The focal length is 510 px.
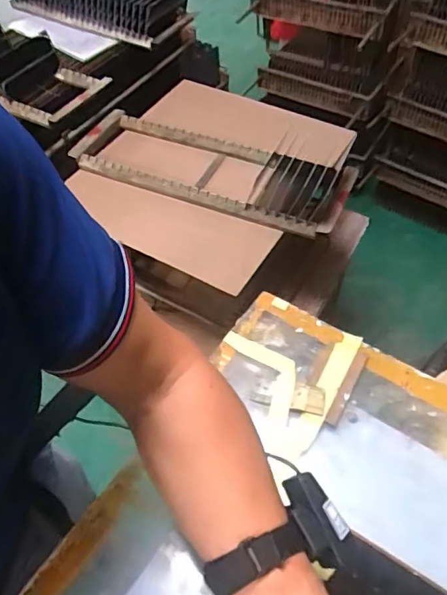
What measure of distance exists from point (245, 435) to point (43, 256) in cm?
20.1

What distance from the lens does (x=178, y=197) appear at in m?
0.939

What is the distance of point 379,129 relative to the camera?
68.10 inches

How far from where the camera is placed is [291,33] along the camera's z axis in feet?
5.267

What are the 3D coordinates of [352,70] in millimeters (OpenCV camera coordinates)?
(408, -716, 1581)

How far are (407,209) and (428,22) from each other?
687 mm

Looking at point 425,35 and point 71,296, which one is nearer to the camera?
point 71,296

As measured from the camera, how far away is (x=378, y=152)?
1787mm

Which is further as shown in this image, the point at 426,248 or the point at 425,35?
the point at 426,248

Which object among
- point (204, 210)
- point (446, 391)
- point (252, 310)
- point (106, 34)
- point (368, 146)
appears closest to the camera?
point (446, 391)

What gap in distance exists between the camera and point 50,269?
292 mm

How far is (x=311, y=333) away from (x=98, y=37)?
1016mm

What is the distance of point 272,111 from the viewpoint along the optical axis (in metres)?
1.081

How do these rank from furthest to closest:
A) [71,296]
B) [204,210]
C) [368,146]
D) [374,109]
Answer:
[368,146] → [374,109] → [204,210] → [71,296]

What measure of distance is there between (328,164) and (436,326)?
36.28 inches

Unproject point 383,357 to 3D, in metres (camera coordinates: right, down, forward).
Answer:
(0.188, 0.070, 0.605)

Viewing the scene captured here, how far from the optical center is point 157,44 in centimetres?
117.8

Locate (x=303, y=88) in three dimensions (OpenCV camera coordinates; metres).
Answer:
(0.267, -0.696, 1.668)

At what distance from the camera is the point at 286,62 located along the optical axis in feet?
5.679

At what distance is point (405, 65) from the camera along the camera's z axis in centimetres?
156.7

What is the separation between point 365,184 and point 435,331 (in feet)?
2.033

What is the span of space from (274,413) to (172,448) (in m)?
0.205

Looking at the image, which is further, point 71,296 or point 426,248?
point 426,248
